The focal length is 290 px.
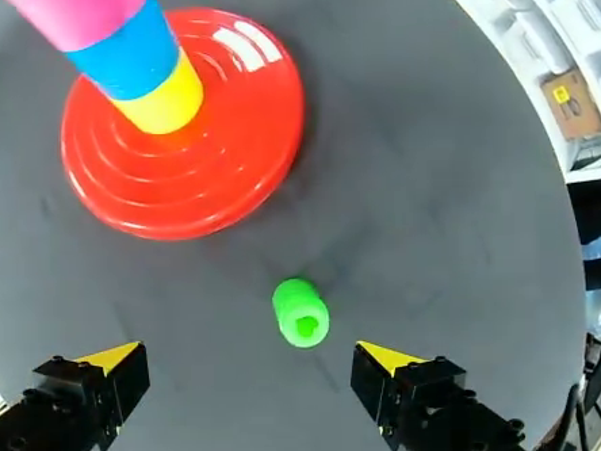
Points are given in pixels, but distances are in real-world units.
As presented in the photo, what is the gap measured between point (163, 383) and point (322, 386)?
0.116 meters

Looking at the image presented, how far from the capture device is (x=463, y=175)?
0.194 m

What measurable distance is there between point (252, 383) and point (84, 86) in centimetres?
24.6

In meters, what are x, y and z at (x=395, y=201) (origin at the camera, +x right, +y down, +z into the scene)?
(0.065, -0.017, 0.188)

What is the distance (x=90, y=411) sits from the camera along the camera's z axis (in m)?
0.051

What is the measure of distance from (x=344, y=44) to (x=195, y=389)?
0.913 ft

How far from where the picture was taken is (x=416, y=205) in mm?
189

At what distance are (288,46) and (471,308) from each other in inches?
9.51

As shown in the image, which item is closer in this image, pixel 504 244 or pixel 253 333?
pixel 253 333

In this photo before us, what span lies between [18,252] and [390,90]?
1.083 ft

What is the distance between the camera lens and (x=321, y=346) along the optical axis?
0.588 feet

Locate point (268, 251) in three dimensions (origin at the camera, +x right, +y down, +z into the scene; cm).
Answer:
(-2.0, 1.6, 17.7)

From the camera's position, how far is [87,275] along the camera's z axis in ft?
0.531

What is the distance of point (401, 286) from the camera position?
18.6 cm

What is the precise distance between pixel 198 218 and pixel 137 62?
0.294 ft

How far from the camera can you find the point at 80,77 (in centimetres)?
14.4

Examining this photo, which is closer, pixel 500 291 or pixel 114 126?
pixel 114 126

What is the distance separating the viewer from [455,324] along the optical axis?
0.191 meters

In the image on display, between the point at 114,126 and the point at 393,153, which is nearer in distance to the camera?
the point at 114,126

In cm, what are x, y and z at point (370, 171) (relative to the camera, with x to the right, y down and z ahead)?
(4.7, -3.6, 18.6)

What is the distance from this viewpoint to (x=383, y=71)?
0.622 feet
